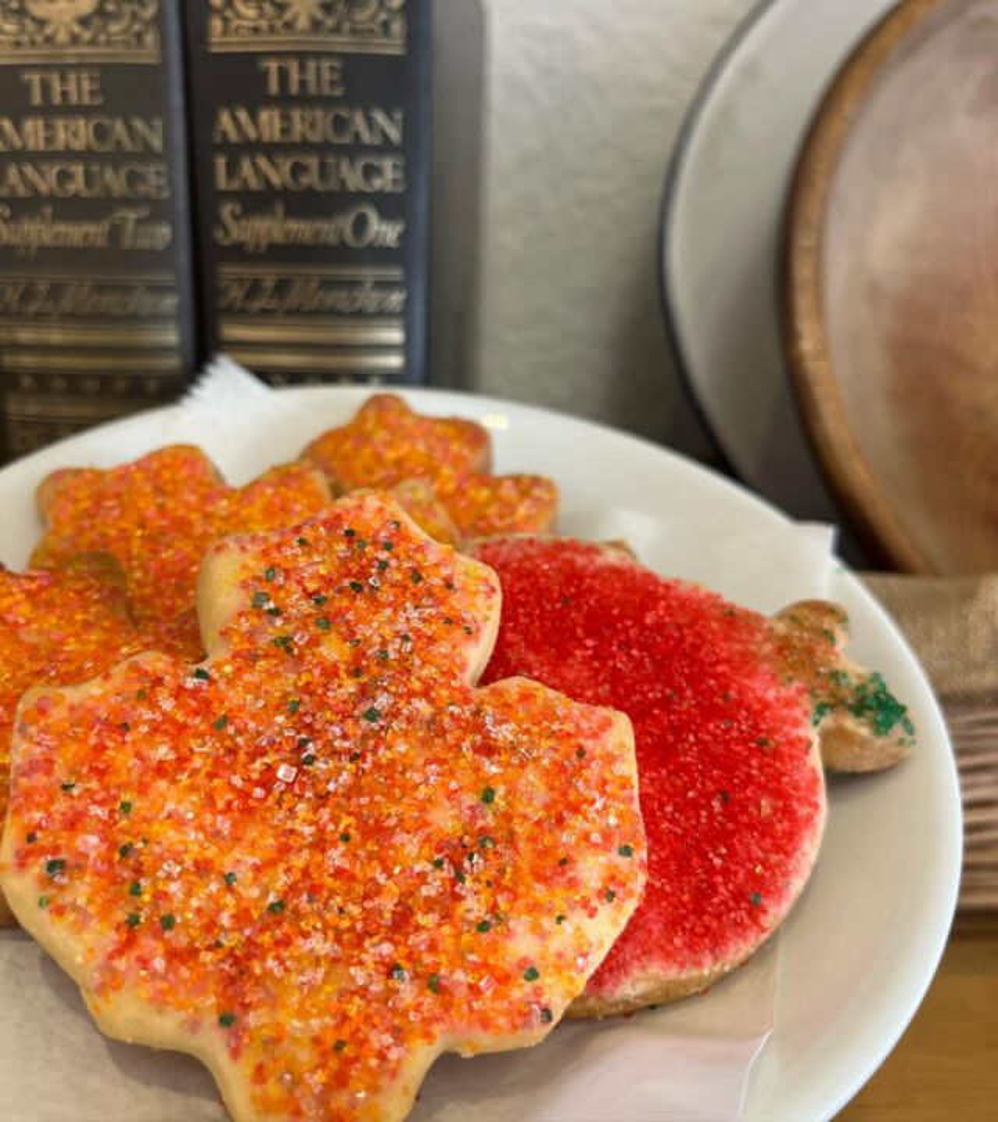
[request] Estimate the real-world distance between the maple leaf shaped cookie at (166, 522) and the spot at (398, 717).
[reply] The estimated distance from the spot at (398, 717) to the maple leaf shaped cookie at (166, 522) is 0.082 m.
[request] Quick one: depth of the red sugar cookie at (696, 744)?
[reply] The picture puts the red sugar cookie at (696, 744) at a depth of 0.280 m.
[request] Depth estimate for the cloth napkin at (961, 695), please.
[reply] The estimated depth of the cloth napkin at (961, 695) from the camera is 0.334 m.
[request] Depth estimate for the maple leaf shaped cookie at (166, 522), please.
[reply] The maple leaf shaped cookie at (166, 522) has a depth from the camera of 0.315 m.
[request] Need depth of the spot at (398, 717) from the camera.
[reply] Measured from the camera, the spot at (398, 717) is 0.259 m away.
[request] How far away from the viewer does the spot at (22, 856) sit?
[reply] The range from the camera to the spot at (22, 856) is 0.246 m.
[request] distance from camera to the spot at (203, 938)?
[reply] From the viewpoint of this photo, the spot at (203, 938) is 0.245 m away.
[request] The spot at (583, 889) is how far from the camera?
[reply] Looking through the camera, the spot at (583, 889) is about 0.251 m away.
